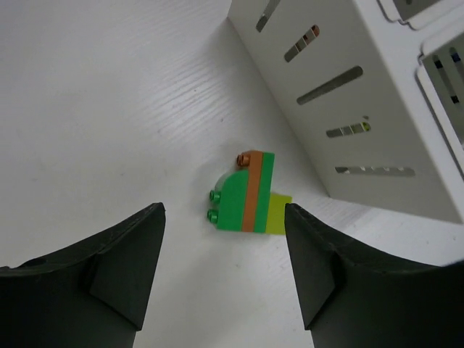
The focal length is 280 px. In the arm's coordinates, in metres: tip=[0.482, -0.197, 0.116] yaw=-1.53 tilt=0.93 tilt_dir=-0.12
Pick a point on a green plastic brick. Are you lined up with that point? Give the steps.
Green plastic brick: pixel (268, 157)
Spot straight below the gripper: (205, 200)
Gap right in the picture ≈ 0.046 m
Gap up in the picture ≈ 0.034 m
Picture right, in the arm's axes = (cos(yaw), sin(yaw)) = (cos(-1.53), sin(-1.53)) = (0.041, -0.999)
Picture up, in the arm's axes = (-sin(yaw), cos(yaw)) = (0.999, 0.041)
Move = gap right × picture right + gap up × picture up = 0.046 × (0.041, -0.999) + 0.034 × (0.999, 0.041) = (0.036, -0.045) m
Goal = tip + move = (0.482, -0.197) + (0.036, -0.045) = (0.518, -0.242) m
Distance to move = √(0.036² + (-0.045)²) = 0.058 m
Lined up (within 0.02 m)? 0.058 ≥ 0.02, so no
